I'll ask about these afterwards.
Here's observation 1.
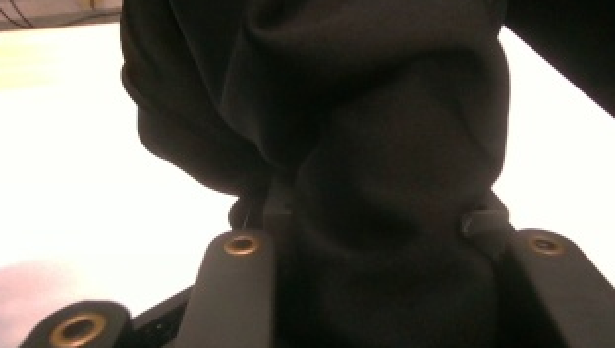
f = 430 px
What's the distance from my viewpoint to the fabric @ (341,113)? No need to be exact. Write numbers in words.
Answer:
Three inches.
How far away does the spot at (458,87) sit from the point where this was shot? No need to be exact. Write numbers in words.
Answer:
Three inches.
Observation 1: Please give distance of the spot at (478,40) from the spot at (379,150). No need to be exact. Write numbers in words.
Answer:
One inch.
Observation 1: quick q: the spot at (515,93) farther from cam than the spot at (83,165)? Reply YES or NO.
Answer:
YES.
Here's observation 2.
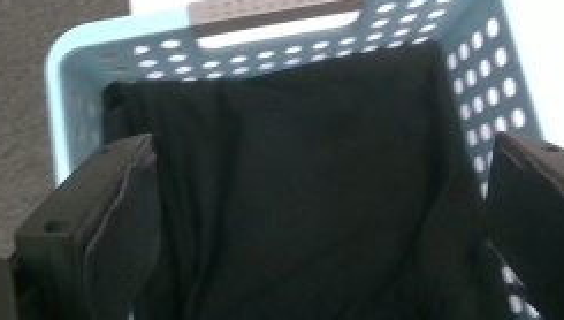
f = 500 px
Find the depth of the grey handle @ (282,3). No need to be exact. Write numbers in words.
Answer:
Nine inches.
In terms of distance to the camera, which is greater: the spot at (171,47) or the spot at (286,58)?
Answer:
The spot at (286,58).
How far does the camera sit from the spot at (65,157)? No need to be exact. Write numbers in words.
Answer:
Eight inches.
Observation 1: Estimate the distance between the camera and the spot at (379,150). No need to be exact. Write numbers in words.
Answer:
Three inches.
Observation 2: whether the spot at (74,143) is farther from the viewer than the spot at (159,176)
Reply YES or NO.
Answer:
NO.
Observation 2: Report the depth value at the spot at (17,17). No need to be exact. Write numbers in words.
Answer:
Thirty-eight inches.
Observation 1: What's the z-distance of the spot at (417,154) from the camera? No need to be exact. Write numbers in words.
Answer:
Three inches.
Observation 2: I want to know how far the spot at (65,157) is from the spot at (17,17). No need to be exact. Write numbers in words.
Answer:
Thirty-six inches.
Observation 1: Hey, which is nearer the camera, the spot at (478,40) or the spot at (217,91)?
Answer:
The spot at (478,40).
